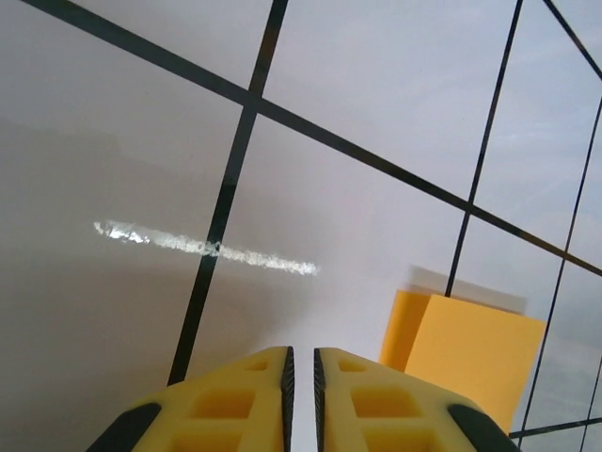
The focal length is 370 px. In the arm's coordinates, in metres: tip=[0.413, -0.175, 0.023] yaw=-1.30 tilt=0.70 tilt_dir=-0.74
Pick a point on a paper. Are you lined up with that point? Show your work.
Paper: at (471, 351)
Spot straight below the gripper: (278, 346)
Error right in the picture ≈ 0.091 m
Error up in the picture ≈ -0.024 m
Picture right, in the arm's axes = (cos(yaw), sin(yaw)) = (cos(-1.30), sin(-1.30)) = (0.267, -0.964)
Picture up, in the arm's axes = (-sin(yaw), cos(yaw)) = (0.964, 0.267)
Move = error right · picture right + error up · picture up = 0.091 · (0.267, -0.964) + (-0.024) · (0.964, 0.267) = (0.001, -0.094) m
Target = tip + move = (0.413, -0.175) + (0.001, -0.094) = (0.414, -0.269) m
Length of the move = √(0.001² + (-0.094)²) = 0.094 m
Lined up (within 0.02 m)? 0.094 ≥ 0.02, so no
